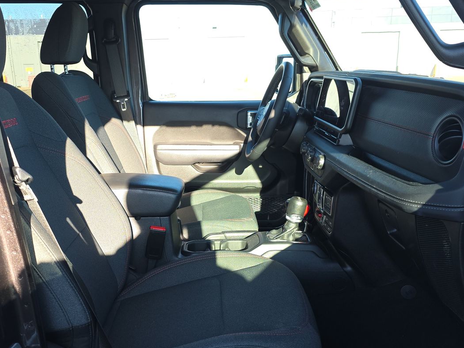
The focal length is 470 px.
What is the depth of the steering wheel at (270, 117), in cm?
176.2
